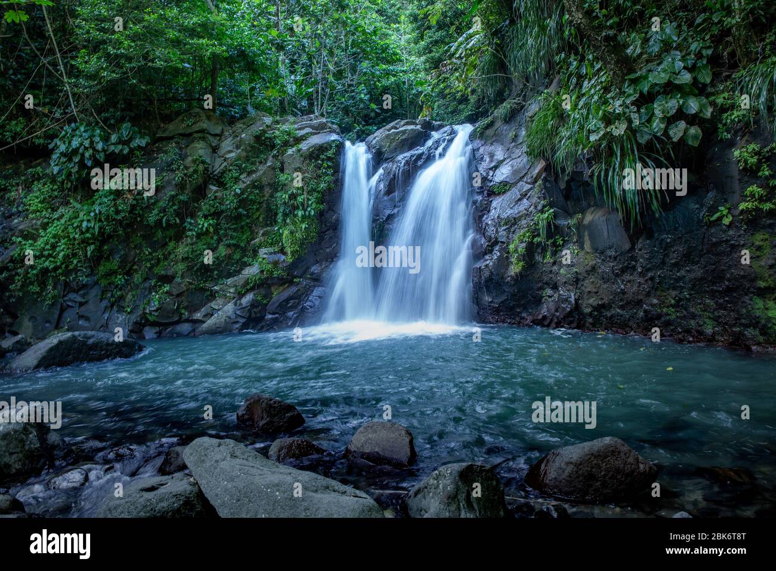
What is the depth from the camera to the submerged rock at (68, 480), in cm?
343.8
